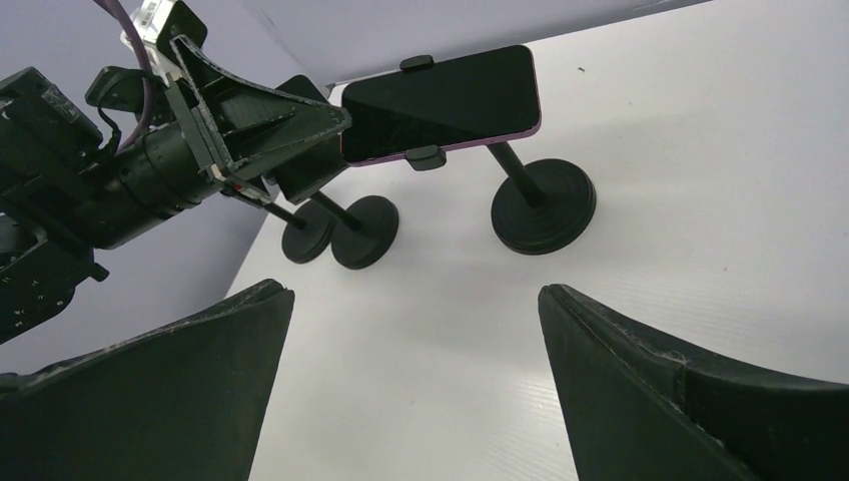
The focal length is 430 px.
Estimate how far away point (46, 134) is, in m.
0.263
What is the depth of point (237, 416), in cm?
10.8
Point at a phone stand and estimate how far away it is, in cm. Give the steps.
Pixel: (544, 202)
Edges: (494, 199), (595, 195)
Apparent size = √((595 - 494)² + (199 - 195)²) = 101 px
Actual size ≈ 10.9 cm
Depth = focal length × actual size / apparent size = 430 × 10.9 / 101 = 46.4 cm
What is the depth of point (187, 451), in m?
0.085
